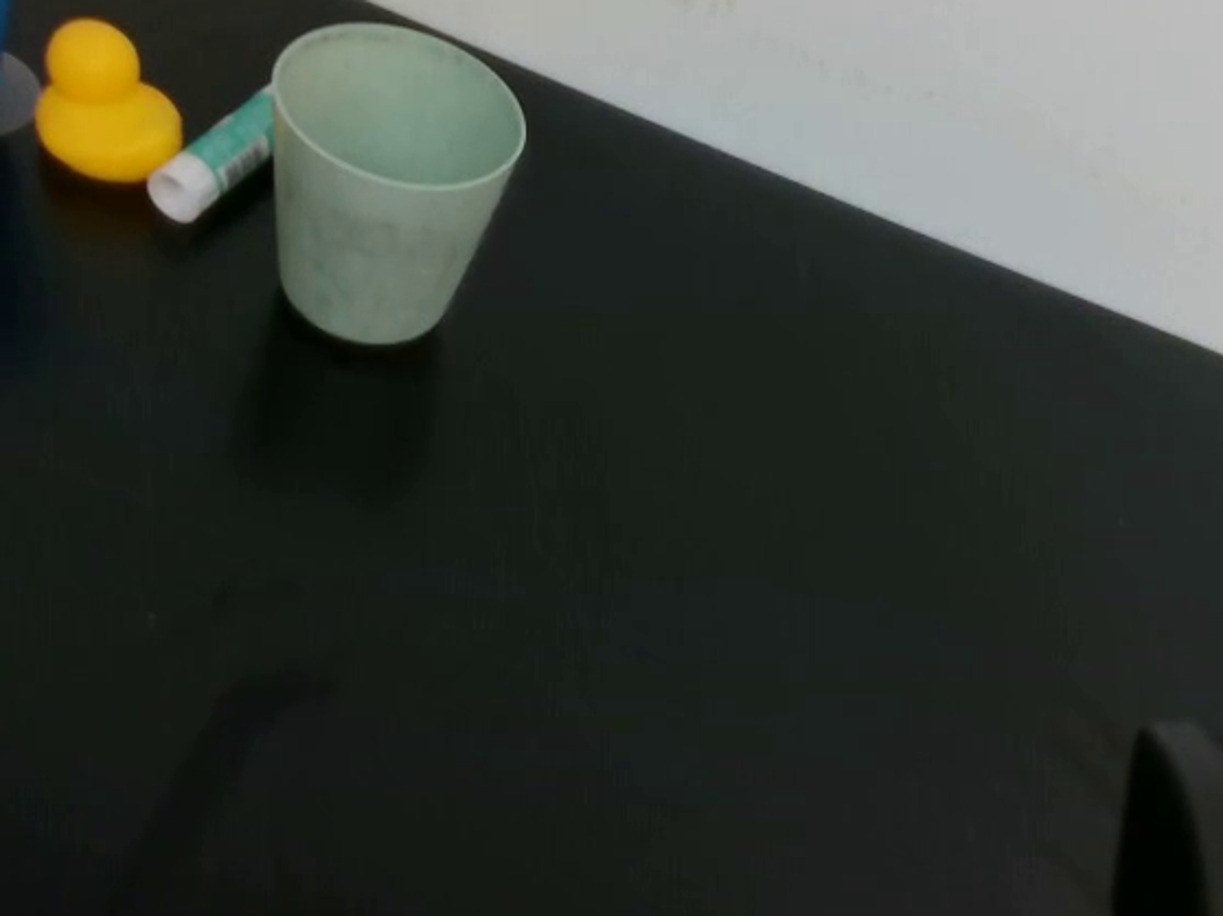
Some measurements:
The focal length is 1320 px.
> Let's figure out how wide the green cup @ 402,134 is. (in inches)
2.9 inches.
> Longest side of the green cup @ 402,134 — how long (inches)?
4.3 inches.
